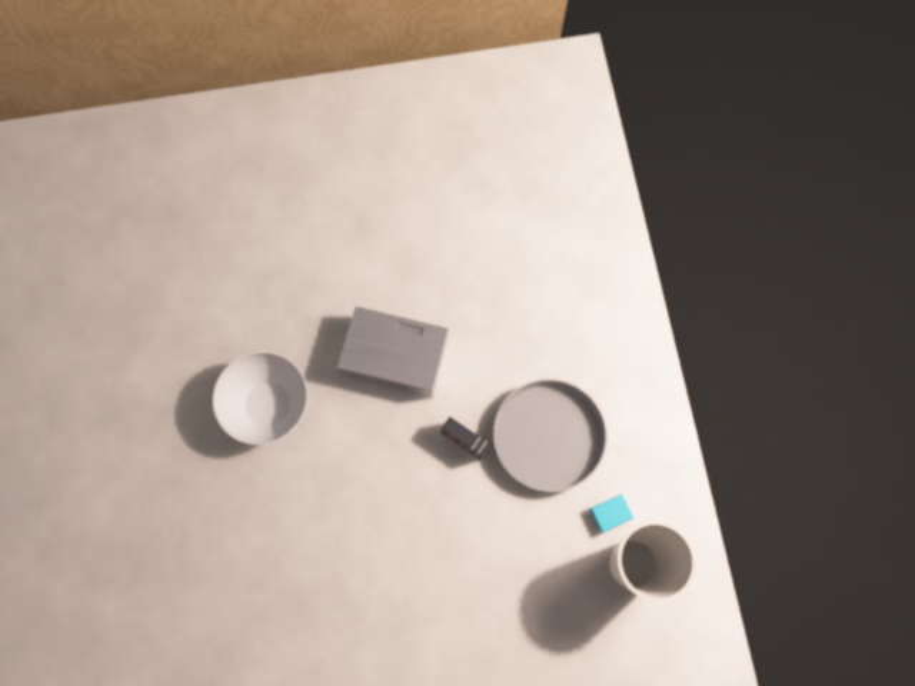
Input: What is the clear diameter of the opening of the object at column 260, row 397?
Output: About 9.4 centimeters
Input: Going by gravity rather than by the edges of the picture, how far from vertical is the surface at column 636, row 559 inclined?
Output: About 90°
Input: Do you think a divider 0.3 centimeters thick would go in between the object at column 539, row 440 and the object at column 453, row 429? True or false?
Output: True
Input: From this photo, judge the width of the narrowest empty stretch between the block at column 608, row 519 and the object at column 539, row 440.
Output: About 2.5 centimeters
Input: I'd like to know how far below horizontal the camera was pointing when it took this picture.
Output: About 75°
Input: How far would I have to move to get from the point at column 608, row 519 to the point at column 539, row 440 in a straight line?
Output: About 10.6 centimeters
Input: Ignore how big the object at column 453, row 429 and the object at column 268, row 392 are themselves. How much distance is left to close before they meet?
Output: About 13.8 centimeters
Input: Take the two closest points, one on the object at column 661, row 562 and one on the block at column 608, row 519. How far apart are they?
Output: About 1.4 centimeters
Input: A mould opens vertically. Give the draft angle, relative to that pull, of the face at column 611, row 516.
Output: About 90°
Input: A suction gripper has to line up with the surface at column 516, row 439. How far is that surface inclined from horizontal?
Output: About 0°
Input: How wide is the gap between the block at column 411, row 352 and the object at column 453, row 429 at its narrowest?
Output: About 3.1 centimeters
